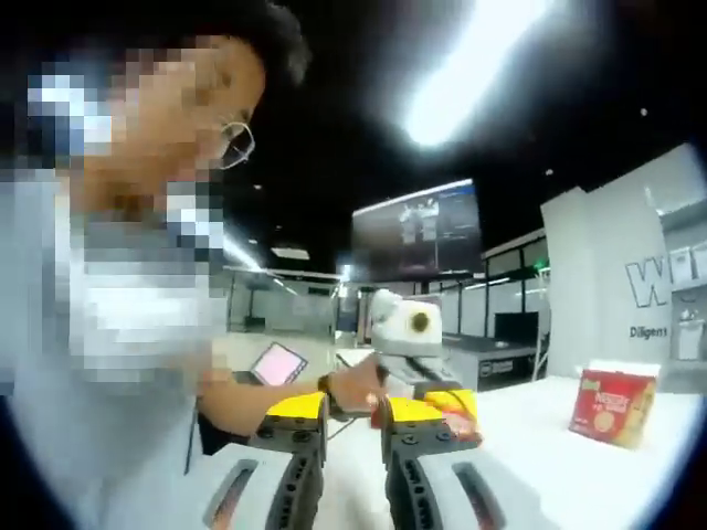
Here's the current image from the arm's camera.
How far apart are the point at (x=528, y=157) and the point at (x=514, y=363) in real space, point to point (feet)?
7.1 ft

Does the gap between the lens and the point at (x=455, y=125) exceed 2 ft? Write 1 for yes and 0 for no.
1

Please report the distance between the lens and the point at (x=368, y=151). Report lengths in feet.
6.8 ft

Give me the direct distance from the point at (x=455, y=125) to the point at (x=368, y=151). Report lengths in feet.
3.0 ft

Depth comparison between the point at (x=503, y=277) and the point at (x=514, y=363): which is farther?
The point at (x=503, y=277)

How far does the point at (x=432, y=197) lie from the point of view of this shot (feet)?
2.6 ft

